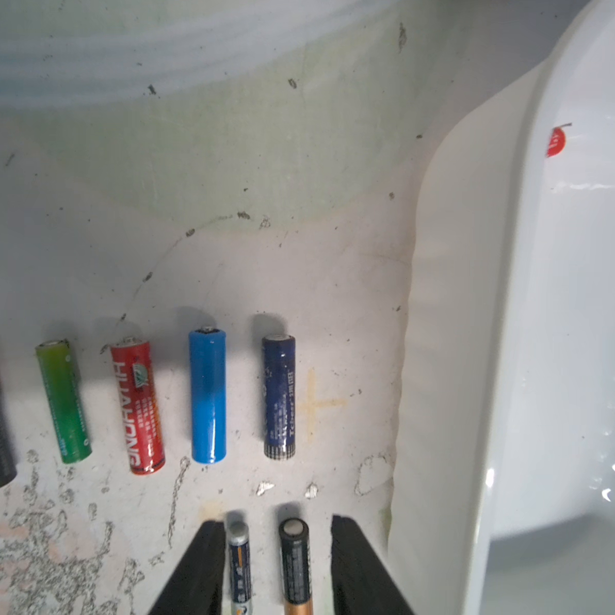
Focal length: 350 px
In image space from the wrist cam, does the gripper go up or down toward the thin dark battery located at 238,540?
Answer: Down
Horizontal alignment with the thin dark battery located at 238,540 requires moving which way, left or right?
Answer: Left
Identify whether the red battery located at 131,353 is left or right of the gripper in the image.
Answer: Left
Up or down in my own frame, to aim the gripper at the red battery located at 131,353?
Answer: Up
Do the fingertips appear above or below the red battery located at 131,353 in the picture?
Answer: Below
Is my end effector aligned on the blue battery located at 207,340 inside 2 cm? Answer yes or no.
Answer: No
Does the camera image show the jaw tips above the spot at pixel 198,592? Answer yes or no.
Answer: Yes
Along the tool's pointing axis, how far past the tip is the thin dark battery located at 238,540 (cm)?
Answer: 3.2 cm
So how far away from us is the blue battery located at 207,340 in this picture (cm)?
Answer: 12.8 cm
